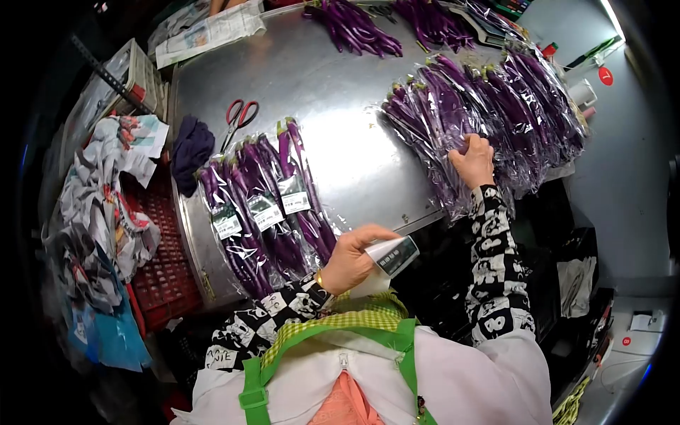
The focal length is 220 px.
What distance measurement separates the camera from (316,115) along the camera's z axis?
0.57 metres

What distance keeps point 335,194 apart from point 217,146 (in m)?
0.38

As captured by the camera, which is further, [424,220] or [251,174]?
[424,220]

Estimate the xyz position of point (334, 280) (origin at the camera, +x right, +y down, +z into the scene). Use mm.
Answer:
(-25, 97, 298)

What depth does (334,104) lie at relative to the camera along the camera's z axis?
58.3 centimetres

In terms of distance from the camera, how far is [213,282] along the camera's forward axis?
0.48 metres

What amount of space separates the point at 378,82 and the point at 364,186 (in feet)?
1.20

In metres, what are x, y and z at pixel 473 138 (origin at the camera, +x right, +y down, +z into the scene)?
(0.247, -0.150, 0.376)

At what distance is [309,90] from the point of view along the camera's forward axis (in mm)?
583

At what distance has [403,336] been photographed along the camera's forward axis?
18.3cm

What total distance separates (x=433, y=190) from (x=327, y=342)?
496 mm

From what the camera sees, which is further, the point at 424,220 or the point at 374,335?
the point at 424,220

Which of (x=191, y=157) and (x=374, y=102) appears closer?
(x=191, y=157)

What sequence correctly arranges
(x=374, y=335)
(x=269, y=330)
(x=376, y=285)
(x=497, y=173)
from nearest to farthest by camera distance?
(x=374, y=335), (x=269, y=330), (x=376, y=285), (x=497, y=173)

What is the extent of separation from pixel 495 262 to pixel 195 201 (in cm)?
73.3

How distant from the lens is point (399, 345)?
0.604 ft

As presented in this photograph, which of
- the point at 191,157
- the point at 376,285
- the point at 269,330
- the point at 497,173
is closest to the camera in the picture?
the point at 269,330

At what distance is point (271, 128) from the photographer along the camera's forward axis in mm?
545

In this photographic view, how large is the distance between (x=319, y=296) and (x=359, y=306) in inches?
5.14

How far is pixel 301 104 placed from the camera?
57.3 cm

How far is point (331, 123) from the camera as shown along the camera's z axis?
0.57 metres

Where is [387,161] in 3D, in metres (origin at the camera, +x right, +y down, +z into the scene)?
(0.097, -0.138, 0.585)

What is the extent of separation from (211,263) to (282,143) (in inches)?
14.91
